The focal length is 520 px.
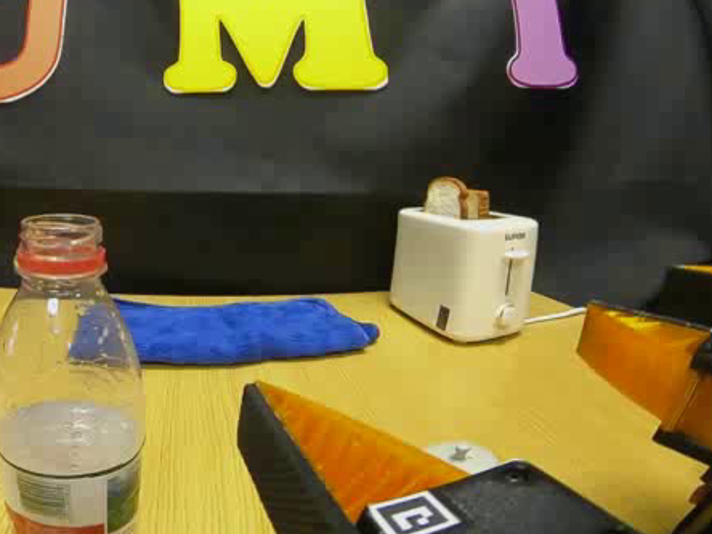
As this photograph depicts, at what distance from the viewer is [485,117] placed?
820 mm

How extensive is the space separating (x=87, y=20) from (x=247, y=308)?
0.546m

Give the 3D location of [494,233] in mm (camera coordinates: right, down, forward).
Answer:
(157, -35, 557)

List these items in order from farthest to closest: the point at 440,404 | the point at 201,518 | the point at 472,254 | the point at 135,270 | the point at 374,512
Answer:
the point at 135,270, the point at 472,254, the point at 440,404, the point at 201,518, the point at 374,512

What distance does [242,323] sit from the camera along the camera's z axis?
0.560 m

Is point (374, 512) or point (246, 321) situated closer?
point (374, 512)

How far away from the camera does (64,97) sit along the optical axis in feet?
2.034

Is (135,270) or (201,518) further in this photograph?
(135,270)

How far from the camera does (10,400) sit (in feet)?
0.451

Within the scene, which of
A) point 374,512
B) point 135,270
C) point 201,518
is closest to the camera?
point 374,512

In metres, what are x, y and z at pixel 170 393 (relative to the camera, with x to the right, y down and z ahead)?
(-0.152, 0.130, 0.419)

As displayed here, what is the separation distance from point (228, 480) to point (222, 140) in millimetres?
539

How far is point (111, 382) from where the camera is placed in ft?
0.498

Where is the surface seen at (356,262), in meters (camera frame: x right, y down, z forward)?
(0.001, -0.008, 0.795)

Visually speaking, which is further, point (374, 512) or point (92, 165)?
point (92, 165)

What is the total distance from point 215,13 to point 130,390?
69.8 centimetres

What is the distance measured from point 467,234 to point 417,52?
38.6cm

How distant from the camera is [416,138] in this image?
778 millimetres

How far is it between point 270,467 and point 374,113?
2.273 feet

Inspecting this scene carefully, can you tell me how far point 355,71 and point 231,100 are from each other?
0.199 m

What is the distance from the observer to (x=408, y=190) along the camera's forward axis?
79.1 cm

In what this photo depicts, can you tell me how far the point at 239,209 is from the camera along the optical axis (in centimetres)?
71.2

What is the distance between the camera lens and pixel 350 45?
0.724 m
